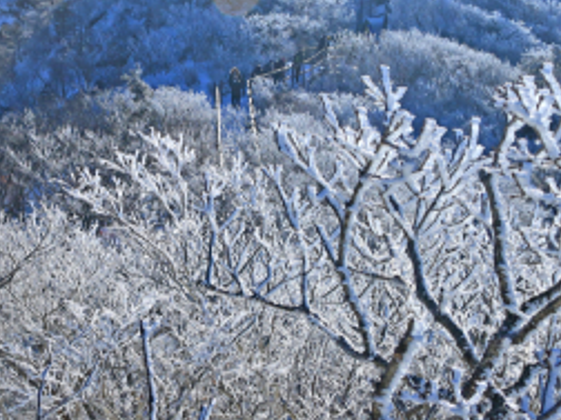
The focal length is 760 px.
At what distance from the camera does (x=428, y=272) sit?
5.22 metres

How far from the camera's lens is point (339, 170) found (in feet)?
9.16

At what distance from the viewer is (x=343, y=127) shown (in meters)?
2.65

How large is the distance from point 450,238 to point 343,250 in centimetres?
231

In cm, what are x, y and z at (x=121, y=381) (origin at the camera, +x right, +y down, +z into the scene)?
(-153, 166, 725)

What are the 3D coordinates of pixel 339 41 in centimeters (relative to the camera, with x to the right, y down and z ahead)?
(416, -1274, 5986)

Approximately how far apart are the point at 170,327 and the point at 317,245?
2.45 metres

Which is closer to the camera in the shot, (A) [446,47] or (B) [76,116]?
(B) [76,116]

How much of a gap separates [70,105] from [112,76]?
13026mm

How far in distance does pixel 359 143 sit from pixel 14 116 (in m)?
45.9

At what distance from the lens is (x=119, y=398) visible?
6.99 meters

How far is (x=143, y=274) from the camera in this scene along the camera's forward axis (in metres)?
7.23

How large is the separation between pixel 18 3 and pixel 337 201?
7753cm

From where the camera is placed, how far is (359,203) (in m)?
2.53

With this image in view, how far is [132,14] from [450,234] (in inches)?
2530

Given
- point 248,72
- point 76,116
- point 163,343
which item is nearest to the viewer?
point 163,343

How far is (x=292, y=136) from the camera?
2689 millimetres

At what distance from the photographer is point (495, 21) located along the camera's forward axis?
65.5m

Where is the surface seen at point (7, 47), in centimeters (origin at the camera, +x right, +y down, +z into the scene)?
(-2299, -1392, 6198)

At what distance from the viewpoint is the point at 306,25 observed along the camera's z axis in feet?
211

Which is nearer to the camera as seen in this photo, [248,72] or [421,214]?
[421,214]

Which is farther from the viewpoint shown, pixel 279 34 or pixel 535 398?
pixel 279 34

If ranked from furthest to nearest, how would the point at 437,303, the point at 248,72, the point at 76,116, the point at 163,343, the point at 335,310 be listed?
the point at 248,72 > the point at 76,116 > the point at 163,343 > the point at 335,310 > the point at 437,303
